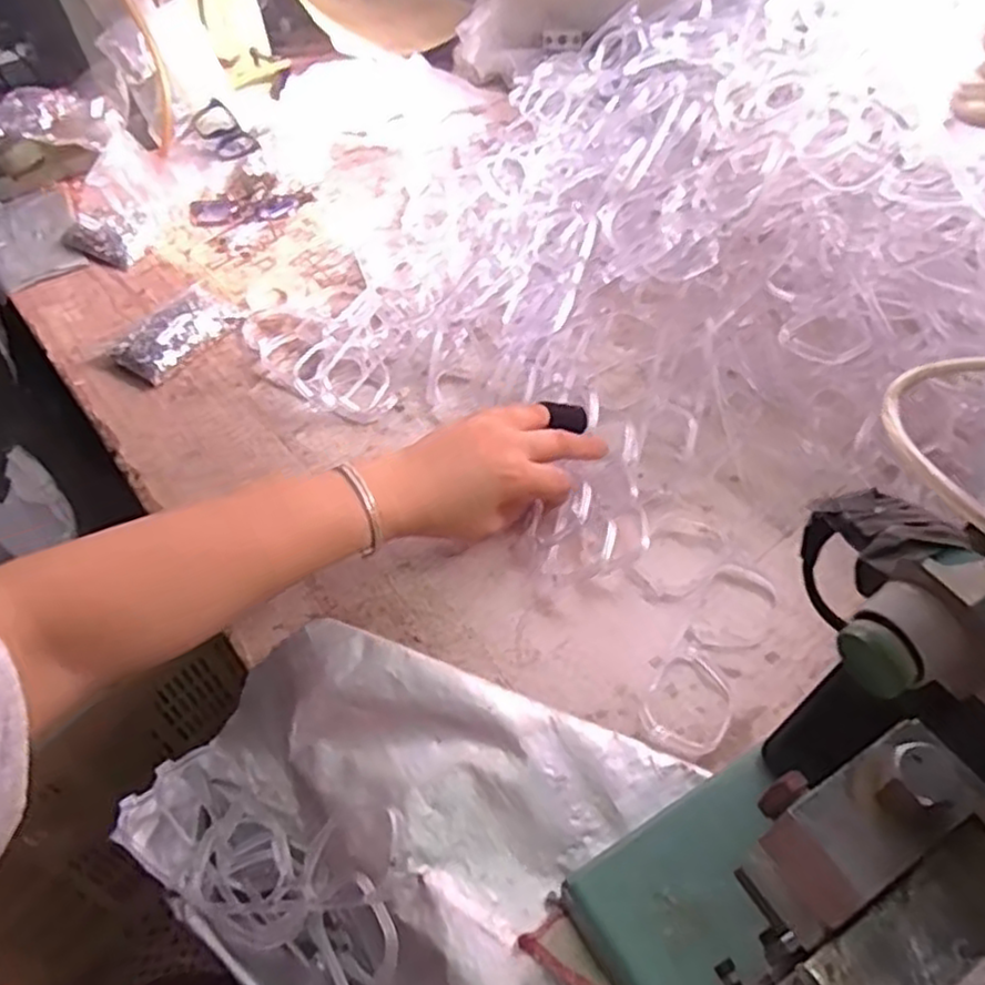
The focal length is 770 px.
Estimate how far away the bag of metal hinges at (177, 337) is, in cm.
75.5
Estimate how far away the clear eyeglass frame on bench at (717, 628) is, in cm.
49.9
